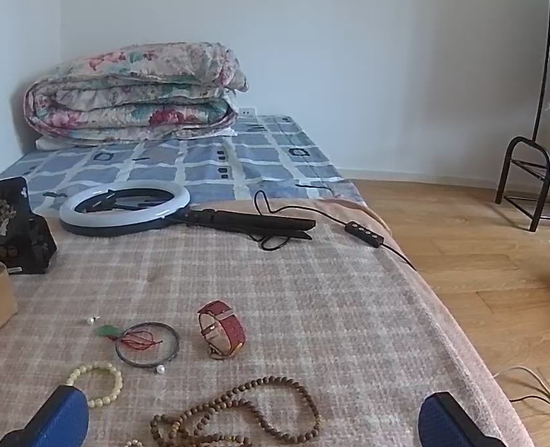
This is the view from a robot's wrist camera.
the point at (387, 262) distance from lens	58.4 cm
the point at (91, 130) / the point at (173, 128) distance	27.7 cm
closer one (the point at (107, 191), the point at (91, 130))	the point at (107, 191)
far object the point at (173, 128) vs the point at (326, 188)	the point at (173, 128)
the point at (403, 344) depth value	42.0 cm
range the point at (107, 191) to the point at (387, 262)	56.2 cm
